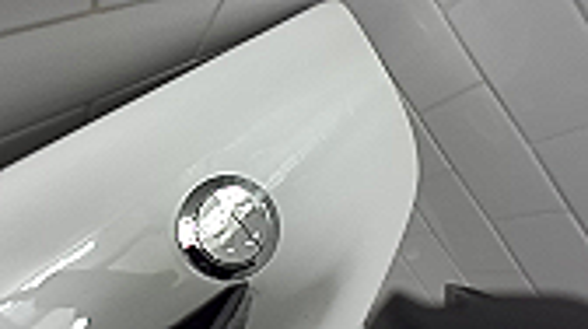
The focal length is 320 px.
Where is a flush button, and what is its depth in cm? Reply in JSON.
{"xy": [229, 225], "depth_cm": 18.4}
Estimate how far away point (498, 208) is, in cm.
35.3
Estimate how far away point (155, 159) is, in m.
0.174
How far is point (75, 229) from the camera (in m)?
0.148
